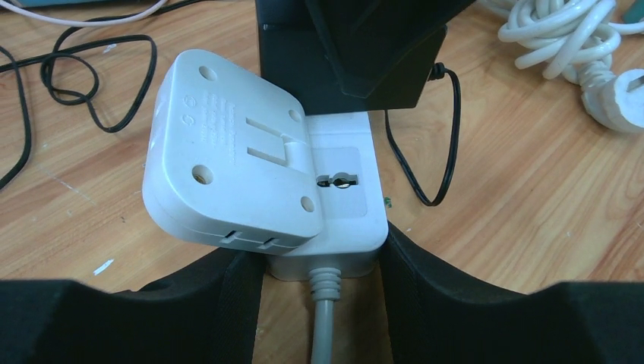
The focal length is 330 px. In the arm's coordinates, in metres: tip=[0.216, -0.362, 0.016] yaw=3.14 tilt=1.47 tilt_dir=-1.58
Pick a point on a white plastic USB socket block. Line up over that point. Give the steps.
White plastic USB socket block: pixel (344, 216)
Going straight down, the gripper lands at: (326, 226)
Offset right in the image ≈ 0.006 m
Offset up in the image ≈ -0.009 m (measured in the arm's xy plane; from this camera angle, the point appears above the landing spot)
Image right, in the arm's axes = (cos(yaw), sin(yaw)) = (cos(3.14), sin(3.14)) = (-1.000, 0.002)
Image up, in the arm's axes = (-sin(yaw), cos(yaw)) = (-0.002, -1.000)
Move = offset right × image right + offset up × image up = 0.006 × (-1.000, 0.002) + (-0.009) × (-0.002, -1.000) = (-0.006, 0.009) m
Target = tip + move = (0.216, -0.362) + (-0.006, 0.009) = (0.210, -0.353) m
Distance to move = √((-0.006)² + 0.009²) = 0.011 m
Lined up to begin with (within 0.02 m)? 0.011 < 0.02, so yes
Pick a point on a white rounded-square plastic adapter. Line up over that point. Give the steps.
White rounded-square plastic adapter: pixel (228, 148)
Going straight down, the gripper lands at: (326, 226)
Offset right in the image ≈ -0.031 m
Offset up in the image ≈ -0.005 m (measured in the arm's xy plane; from this camera angle, the point appears above the landing spot)
Image right, in the arm's axes = (cos(yaw), sin(yaw)) = (cos(3.14), sin(3.14)) = (-1.000, 0.002)
Image up, in the arm's axes = (-sin(yaw), cos(yaw)) = (-0.002, -1.000)
Move = offset right × image right + offset up × image up = -0.031 × (-1.000, 0.002) + (-0.005) × (-0.002, -1.000) = (0.031, 0.005) m
Target = tip + move = (0.216, -0.362) + (0.031, 0.005) = (0.247, -0.357) m
Distance to move = √(0.031² + 0.005²) = 0.031 m
Lined up to begin with (within 0.02 m)? 0.031 ≥ 0.02, so no
